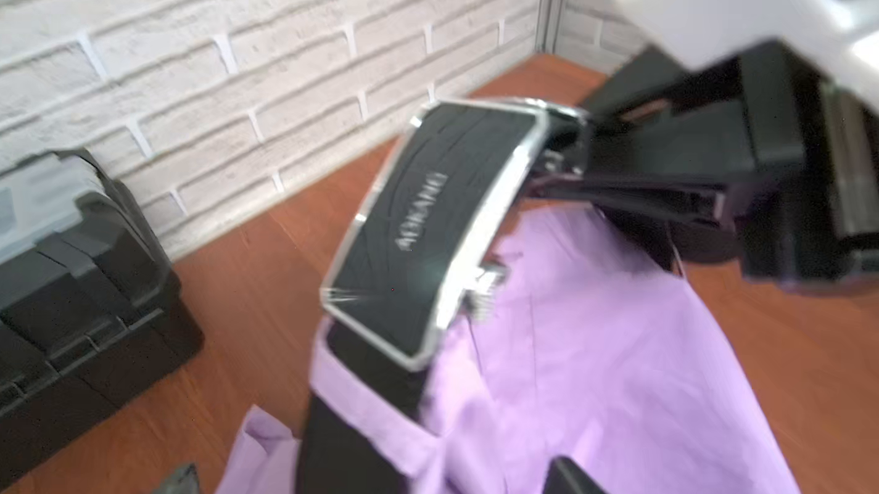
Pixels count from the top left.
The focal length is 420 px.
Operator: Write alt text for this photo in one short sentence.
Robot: A black belt with a silver-edged buckle is threaded through a loop on light purple fabric, beside a dark gripper.
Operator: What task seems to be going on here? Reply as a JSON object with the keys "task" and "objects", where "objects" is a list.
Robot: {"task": "handling a belt that runs through a loop on a piece of clothing, perhaps threading it in or pulling it out", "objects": ["black belt with a metal buckle", "light purple garment"]}
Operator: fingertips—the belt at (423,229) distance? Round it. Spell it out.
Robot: six centimetres
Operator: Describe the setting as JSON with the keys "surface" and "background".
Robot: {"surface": "reddish-brown wood-look surface", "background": "whitish brick-pattern wall"}
